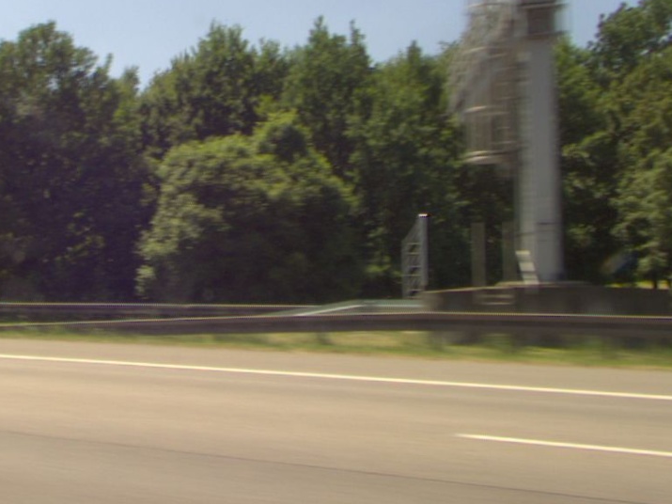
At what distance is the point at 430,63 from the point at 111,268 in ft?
68.4

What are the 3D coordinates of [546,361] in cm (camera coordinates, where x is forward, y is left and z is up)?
(1563, -315, -165)

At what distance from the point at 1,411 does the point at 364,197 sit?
36.3 meters

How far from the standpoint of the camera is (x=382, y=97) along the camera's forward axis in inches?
1778

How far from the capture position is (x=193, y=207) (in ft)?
106

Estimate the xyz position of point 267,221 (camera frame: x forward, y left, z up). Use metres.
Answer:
(33.17, 2.48, 1.03)

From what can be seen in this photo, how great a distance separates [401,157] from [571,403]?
33736mm

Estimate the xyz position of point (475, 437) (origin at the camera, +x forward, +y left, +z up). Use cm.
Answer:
(861, -116, -157)

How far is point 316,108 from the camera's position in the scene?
47618 millimetres

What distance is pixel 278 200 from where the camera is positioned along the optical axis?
3329 cm

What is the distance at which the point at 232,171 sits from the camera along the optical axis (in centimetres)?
3387

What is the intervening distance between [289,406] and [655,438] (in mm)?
3446

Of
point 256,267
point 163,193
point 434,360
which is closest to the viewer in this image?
point 434,360

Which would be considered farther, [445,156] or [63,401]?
[445,156]

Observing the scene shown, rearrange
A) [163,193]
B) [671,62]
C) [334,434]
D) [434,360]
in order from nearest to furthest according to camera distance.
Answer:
[334,434] < [434,360] < [163,193] < [671,62]

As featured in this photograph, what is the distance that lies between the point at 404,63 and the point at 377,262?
19611 millimetres

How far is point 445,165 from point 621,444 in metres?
36.4

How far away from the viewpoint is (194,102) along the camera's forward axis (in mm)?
48038

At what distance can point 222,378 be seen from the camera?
12.7m

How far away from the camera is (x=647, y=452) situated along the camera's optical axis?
8311mm

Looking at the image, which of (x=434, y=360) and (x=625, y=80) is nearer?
(x=434, y=360)

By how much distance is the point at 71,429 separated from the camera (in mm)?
8206
